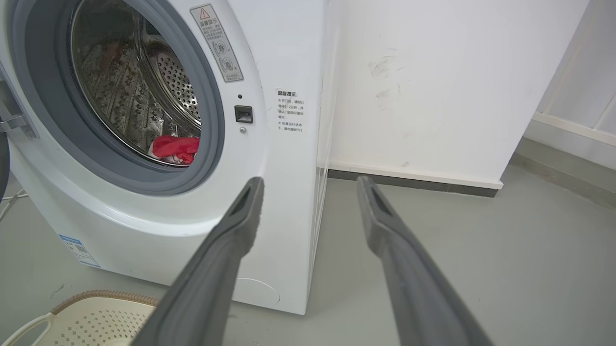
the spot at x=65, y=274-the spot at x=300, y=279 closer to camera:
The spot at x=300, y=279.
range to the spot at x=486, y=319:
21.4 inches.
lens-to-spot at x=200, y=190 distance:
15.6 inches.
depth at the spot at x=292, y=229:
15.0 inches.
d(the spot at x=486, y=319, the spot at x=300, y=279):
18.7 inches.
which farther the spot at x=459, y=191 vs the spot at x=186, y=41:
The spot at x=459, y=191.
